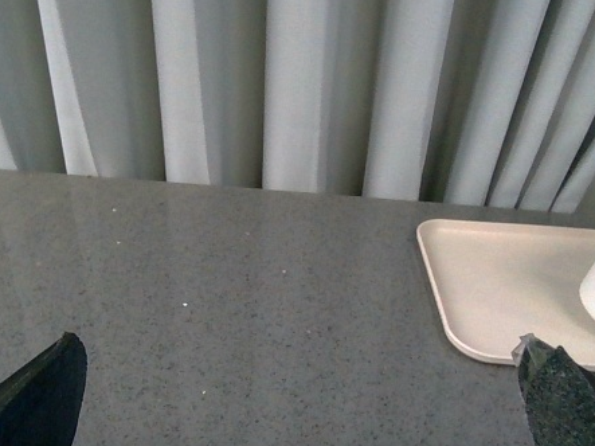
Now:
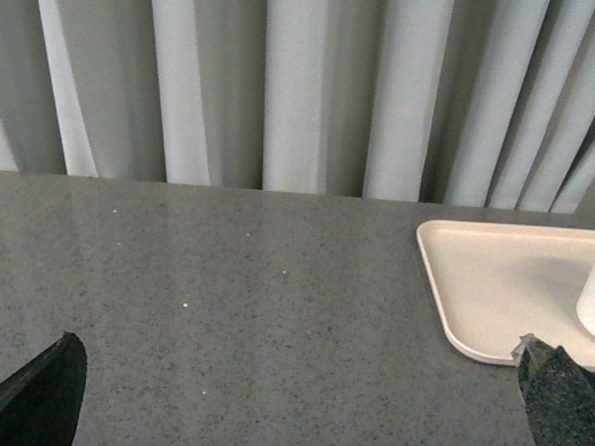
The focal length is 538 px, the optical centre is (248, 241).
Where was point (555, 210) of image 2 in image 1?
[555, 209]
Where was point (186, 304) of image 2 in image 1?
[185, 303]
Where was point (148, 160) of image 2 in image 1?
[147, 159]
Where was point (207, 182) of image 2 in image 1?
[206, 180]
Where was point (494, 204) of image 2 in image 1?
[495, 203]
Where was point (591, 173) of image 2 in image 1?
[591, 173]
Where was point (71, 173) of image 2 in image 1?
[71, 172]
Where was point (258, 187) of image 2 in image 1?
[258, 186]
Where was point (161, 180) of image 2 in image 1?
[161, 179]
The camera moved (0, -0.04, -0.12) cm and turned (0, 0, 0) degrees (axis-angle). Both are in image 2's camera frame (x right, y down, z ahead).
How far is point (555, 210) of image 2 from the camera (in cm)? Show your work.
Match in image 1: (555, 209)
Lens distortion: small
Without the rotation = (555, 209) rotated by (0, 0, 0) degrees = (555, 209)
Shift in y = 209 - 210 = -1 px, too small to triangulate
Depth by eye ≈ 65.8 cm
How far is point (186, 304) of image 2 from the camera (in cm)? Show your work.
Match in image 1: (185, 303)
Lens distortion: small
Without the rotation = (185, 303) rotated by (0, 0, 0) degrees = (185, 303)
Shift in x = 185 - 186 = -1 px, too small to triangulate
Depth by eye ≈ 48.7 cm
